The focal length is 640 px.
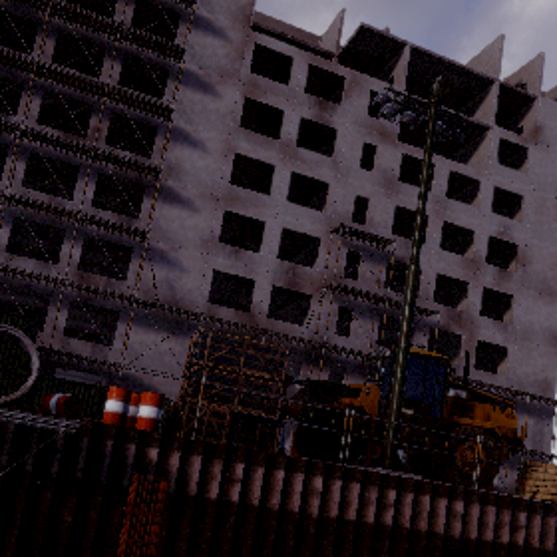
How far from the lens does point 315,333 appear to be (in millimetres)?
41875

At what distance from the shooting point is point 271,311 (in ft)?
163

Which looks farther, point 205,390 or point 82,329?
point 82,329

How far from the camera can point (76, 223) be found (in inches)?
1426

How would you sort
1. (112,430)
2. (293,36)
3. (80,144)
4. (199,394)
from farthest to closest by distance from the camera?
(293,36), (80,144), (199,394), (112,430)

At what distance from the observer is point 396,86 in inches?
1972

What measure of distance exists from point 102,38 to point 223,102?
8.25m

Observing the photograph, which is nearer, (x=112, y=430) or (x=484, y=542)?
(x=112, y=430)

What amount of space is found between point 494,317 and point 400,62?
2049cm

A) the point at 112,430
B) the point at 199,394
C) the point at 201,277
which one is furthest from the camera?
the point at 201,277

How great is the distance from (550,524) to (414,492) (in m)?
4.28

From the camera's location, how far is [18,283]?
35902 mm

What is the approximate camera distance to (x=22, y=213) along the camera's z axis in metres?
37.0

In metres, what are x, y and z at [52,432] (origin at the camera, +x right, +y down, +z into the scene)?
(-4.74, 3.25, 12.85)

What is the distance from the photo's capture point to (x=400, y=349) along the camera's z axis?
56.2 feet

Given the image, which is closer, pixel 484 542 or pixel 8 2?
pixel 484 542

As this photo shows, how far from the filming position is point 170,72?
42.6 metres

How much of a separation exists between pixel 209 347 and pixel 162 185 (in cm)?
2677

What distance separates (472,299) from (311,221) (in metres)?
13.4

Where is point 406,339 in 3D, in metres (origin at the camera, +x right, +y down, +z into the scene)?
(3.43, 1.70, 17.18)

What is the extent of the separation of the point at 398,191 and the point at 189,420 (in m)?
35.1

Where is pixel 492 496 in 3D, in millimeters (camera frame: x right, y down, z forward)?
(5584, 5723, 16191)

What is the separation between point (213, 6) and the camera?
44.9 metres
